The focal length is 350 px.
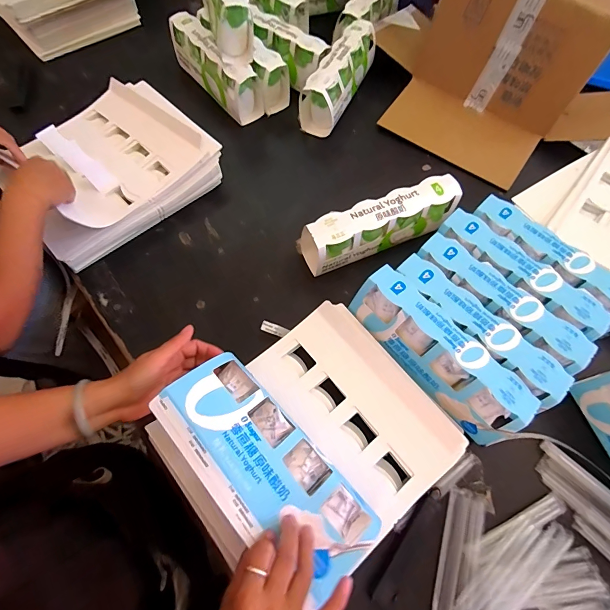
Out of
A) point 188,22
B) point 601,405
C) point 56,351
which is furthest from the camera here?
point 188,22

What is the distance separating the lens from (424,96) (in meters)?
0.80

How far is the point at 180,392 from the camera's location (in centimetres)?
38.9

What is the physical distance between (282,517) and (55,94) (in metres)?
0.98

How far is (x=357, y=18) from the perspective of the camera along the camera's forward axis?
31.57 inches

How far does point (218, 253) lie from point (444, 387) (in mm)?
432

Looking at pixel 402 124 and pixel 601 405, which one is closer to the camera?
pixel 601 405

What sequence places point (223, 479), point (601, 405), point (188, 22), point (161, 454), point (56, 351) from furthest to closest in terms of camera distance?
point (188, 22) > point (56, 351) > point (601, 405) > point (161, 454) > point (223, 479)

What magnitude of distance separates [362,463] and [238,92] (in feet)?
2.38

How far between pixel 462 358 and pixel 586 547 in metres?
0.30

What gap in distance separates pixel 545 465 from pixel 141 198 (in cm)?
75.3

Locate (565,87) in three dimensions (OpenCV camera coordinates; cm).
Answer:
(50.5, -42.2, 68.5)

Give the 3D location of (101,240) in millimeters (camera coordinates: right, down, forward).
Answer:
(-343, -109, 595)

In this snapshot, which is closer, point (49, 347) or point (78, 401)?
point (78, 401)

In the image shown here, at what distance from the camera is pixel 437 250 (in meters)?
0.54

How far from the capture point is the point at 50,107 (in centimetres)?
76.7

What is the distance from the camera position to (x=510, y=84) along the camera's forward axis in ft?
2.36

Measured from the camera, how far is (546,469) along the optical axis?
498mm

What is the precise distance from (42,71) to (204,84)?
0.40 meters

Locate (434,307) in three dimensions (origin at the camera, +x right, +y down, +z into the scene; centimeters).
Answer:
(18.4, 0.4, 50.0)

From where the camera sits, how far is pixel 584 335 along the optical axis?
489 millimetres

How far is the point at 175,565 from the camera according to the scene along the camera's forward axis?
1.593 feet

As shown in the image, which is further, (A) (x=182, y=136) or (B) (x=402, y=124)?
(B) (x=402, y=124)
